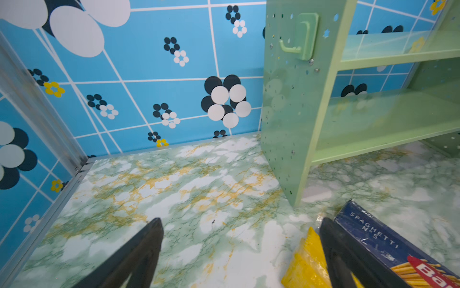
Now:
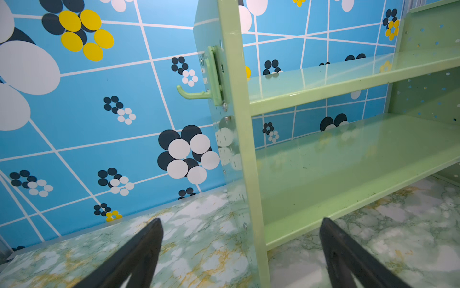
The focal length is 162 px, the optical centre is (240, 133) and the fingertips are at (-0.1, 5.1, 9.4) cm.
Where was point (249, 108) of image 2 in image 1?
[338, 65]
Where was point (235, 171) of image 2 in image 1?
[298, 112]
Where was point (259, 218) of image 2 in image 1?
[315, 143]
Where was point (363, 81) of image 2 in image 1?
[413, 56]
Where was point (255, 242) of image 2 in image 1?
[305, 158]
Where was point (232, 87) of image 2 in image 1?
[335, 47]
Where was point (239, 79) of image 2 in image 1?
[342, 42]
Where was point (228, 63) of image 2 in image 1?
[339, 29]
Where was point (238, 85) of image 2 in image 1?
[340, 46]
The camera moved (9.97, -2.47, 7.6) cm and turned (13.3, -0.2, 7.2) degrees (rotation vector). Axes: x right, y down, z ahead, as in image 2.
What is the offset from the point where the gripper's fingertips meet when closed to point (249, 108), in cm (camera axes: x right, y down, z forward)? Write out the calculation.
Same point in image 1: (338, 65)
Lens distortion: small
Corrected for the turn = (338, 65) rotated by (-13.3, 0.2, -7.2) degrees = (325, 95)
Disparity in x = 325 - 249 = 76 px
Pixels from centre = 325 - 240 = 85 px
Depth = (focal length · move right - pixels from centre · move ahead) / disparity = (162 · 9.97 - 85 · 7.6) / 76 = (1615.14 - 646) / 76 = 969.14 / 76 = 12.8 cm
Right of the camera = (x - centre x) · depth / focal length = (249 - 240) · 12.8 / 162 = 0.7 cm
Down from the camera = (y - centre y) · depth / focal length = (108 - 133) · 12.8 / 162 = -2.0 cm
Offset = (right, down, depth) - fingertips = (0.7, -2.0, 12.8) - (-0.1, 5.1, 9.4) = (0.8, -7.1, 3.4) cm
Would the fingertips close on that exact spot? no
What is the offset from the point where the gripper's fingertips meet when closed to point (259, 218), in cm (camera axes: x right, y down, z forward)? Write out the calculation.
Same point in image 1: (315, 143)
Lens distortion: small
Corrected for the turn = (315, 143) rotated by (-13.3, 0.2, -7.2) degrees = (321, 172)
Disparity in x = 321 - 259 = 62 px
Pixels from centre = 321 - 240 = 81 px
Depth = (focal length · move right - pixels from centre · move ahead) / disparity = (162 · 9.97 - 81 · 7.6) / 62 = (1615.14 - 615.6) / 62 = 999.54 / 62 = 16.1 cm
Right of the camera ≈ 2.0 cm
Down from the camera ≈ 7.9 cm
Offset = (right, down, depth) - fingertips = (2.0, 7.9, 16.1) - (-0.1, 5.1, 9.4) = (2.1, 2.8, 6.7) cm
Would the fingertips close on that exact spot? no
